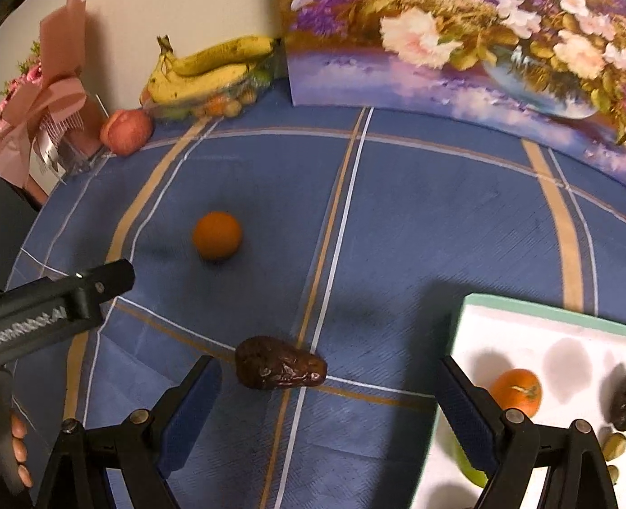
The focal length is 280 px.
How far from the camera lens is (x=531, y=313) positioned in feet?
0.440

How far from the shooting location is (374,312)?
175 millimetres

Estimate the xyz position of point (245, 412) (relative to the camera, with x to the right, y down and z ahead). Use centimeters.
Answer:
(-4.5, 10.0, 15.4)

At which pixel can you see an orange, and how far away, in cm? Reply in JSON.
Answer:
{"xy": [216, 235], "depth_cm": 19.7}

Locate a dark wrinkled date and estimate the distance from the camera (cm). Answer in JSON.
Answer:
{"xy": [279, 363], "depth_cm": 14.6}

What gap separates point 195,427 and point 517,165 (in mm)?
332

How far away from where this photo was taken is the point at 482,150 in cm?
23.6

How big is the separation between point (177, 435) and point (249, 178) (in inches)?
9.04

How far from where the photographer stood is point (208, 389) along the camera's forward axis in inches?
3.51

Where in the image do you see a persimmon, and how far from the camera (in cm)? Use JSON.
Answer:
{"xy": [517, 391], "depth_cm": 10.7}

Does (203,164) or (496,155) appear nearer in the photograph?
(496,155)

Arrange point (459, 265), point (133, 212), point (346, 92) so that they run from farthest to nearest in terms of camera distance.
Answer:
point (346, 92)
point (133, 212)
point (459, 265)

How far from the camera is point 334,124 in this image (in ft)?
0.922

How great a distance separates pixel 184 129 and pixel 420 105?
316mm

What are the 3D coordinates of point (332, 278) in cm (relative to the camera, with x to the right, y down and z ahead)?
(1.4, 1.7, 19.1)

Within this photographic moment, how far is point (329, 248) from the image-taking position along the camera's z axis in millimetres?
202

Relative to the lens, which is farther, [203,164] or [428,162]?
[203,164]

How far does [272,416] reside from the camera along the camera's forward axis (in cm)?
15.1

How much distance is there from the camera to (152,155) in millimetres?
325

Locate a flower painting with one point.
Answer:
(484, 49)

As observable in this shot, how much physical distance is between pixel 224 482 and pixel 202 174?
0.919 feet
